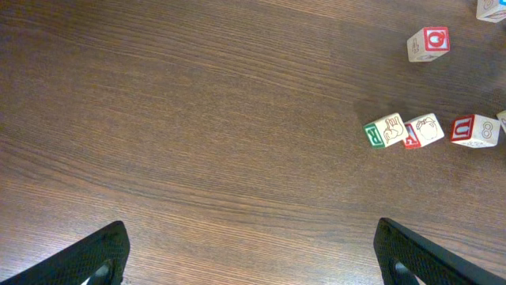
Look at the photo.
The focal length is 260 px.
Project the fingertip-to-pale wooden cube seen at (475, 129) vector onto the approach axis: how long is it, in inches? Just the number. 7.7
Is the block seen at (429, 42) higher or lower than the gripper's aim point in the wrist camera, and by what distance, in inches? up: 1.8
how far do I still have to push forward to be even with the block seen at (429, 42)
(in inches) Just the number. 9.8
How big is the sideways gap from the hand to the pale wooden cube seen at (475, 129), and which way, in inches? right: 10.0
